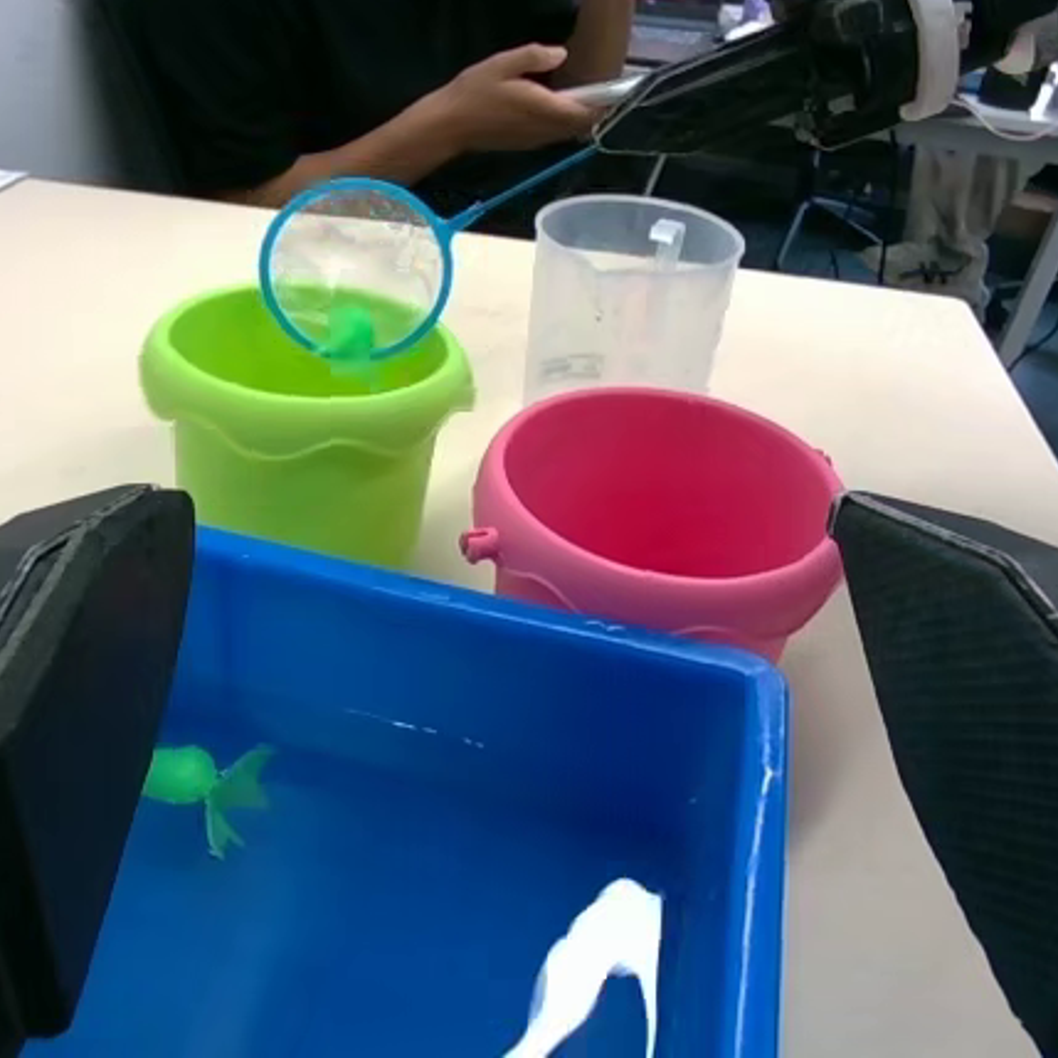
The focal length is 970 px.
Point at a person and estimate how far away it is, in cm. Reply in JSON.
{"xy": [393, 23], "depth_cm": 90.0}
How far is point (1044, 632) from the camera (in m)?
0.065
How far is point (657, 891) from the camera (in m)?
0.254
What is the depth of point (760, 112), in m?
0.313
